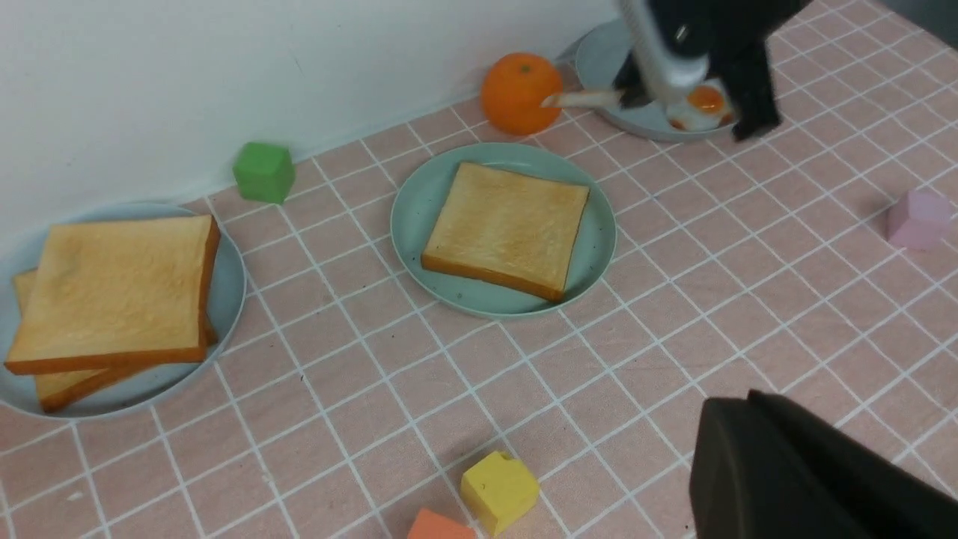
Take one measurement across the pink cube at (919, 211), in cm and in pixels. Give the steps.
Physical size ≈ 5.2 cm
Endpoints: (913, 248), (924, 191)
Size in the image = √((924 - 913)² + (248 - 191)²) = 58 px
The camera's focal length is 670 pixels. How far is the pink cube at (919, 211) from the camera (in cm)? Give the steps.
Depth = focal length · physical size / size in the image = 670 · 5.2 / 58 = 60.1 cm
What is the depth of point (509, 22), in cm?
65.6
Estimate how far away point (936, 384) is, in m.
0.526
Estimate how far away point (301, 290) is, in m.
0.547
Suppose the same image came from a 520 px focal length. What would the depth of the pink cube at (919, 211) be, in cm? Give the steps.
Depth = focal length · physical size / size in the image = 520 · 5.2 / 58 = 46.6 cm
